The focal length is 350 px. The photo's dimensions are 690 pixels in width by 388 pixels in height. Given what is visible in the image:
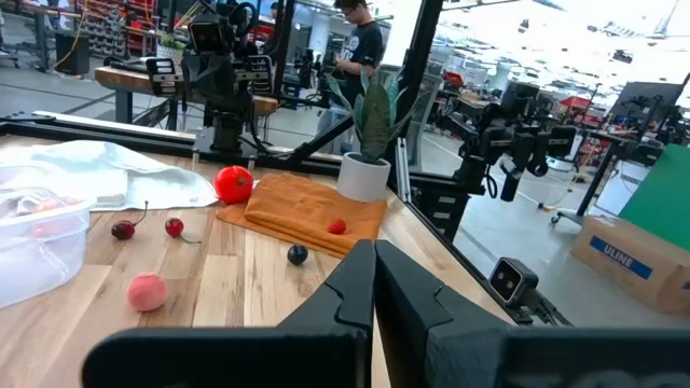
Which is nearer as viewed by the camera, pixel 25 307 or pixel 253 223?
pixel 25 307

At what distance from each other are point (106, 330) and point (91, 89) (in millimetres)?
5542

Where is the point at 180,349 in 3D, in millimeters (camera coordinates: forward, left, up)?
(34, 17, -15)

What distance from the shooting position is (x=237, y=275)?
387 millimetres

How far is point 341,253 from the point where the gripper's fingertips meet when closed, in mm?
370

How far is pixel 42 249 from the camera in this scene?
27.7 centimetres

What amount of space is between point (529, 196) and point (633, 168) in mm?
1178

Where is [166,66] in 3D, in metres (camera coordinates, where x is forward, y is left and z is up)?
(0.556, 0.290, 0.210)

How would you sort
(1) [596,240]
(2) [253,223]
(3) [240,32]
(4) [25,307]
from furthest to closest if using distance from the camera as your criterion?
(1) [596,240]
(3) [240,32]
(2) [253,223]
(4) [25,307]

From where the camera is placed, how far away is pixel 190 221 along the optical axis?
469 millimetres

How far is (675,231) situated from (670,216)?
144mm

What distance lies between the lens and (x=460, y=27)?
14.843 ft

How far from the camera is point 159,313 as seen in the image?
1.021ft

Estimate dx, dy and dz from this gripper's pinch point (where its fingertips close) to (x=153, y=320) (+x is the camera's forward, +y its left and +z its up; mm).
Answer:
(193, 179, -89)

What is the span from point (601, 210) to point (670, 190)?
1099 mm

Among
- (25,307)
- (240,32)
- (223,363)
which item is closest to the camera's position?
(223,363)

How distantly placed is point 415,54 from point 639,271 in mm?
3212

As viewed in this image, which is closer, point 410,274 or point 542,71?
point 410,274

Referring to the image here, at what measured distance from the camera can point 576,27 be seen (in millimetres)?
4391

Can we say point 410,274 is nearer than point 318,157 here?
Yes

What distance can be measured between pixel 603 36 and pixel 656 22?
565 millimetres

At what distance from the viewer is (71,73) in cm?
483.0

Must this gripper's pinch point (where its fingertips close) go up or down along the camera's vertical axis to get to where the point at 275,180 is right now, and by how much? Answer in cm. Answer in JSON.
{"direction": "up", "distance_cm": 5.0}

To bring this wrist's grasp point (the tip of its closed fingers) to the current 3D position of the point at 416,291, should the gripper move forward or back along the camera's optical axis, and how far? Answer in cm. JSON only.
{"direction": "back", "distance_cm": 3.9}

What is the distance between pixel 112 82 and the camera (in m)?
1.512

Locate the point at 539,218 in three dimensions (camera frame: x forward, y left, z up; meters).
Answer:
(4.259, -2.359, -0.257)

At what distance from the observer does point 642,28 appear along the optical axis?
4285 mm
